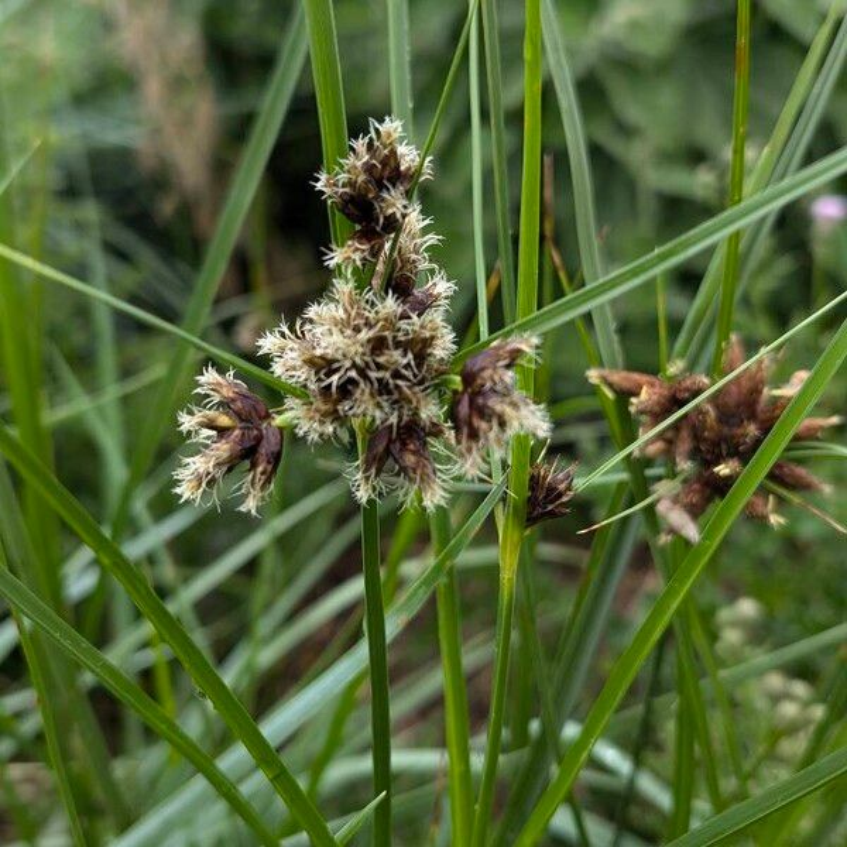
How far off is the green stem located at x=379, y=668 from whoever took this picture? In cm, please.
Approx. 29.4 cm
